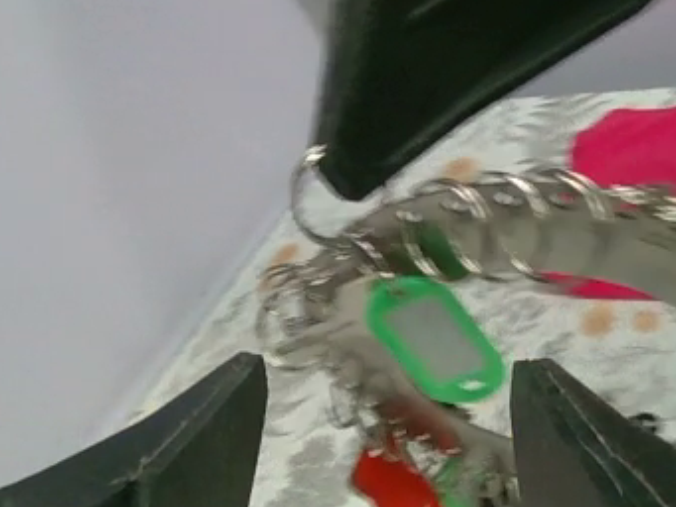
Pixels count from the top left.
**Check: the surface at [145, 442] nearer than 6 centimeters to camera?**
no

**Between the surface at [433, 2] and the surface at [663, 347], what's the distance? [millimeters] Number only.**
457

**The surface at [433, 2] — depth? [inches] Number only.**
6.0

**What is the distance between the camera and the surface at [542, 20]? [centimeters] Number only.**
16.3

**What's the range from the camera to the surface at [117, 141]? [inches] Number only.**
33.3

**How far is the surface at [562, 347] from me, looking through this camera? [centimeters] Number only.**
58.7

